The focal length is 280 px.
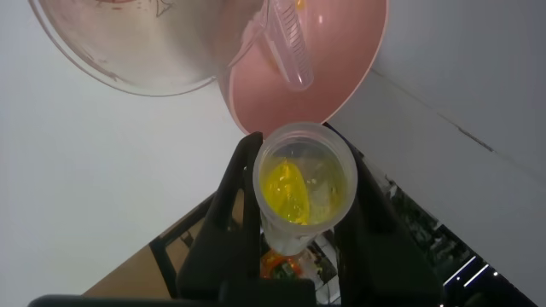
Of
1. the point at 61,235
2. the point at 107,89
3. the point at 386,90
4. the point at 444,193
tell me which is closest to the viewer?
the point at 107,89

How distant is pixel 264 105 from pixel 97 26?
141 mm

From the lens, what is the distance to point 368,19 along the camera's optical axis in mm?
231

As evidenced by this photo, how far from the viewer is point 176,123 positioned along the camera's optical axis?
0.867 feet

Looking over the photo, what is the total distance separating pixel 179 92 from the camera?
0.799 feet

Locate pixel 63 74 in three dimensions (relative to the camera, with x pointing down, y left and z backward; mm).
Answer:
(-54, 137, -181)

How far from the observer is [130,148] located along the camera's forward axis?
0.253 m

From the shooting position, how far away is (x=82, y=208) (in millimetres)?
265

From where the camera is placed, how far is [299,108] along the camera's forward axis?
27.3 cm

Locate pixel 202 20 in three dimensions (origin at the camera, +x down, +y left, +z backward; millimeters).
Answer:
(-105, 53, -212)

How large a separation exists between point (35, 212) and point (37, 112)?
0.105 meters

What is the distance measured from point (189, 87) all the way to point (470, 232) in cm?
55.6

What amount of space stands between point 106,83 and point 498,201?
0.486 meters

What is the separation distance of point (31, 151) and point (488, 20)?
0.378m

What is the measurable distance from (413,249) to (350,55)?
0.225 metres

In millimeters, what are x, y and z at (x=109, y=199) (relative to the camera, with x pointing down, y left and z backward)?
(43, 163, -278)

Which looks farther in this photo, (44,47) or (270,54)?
(270,54)

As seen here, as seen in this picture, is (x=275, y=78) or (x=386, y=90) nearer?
(x=275, y=78)

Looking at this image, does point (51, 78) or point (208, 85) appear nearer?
point (51, 78)

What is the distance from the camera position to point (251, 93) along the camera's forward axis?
260 mm

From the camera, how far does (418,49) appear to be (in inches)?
12.44

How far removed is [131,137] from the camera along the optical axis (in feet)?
0.803

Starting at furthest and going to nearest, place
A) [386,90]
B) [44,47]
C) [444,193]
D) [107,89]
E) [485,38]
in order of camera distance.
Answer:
[444,193] > [386,90] > [485,38] > [107,89] > [44,47]
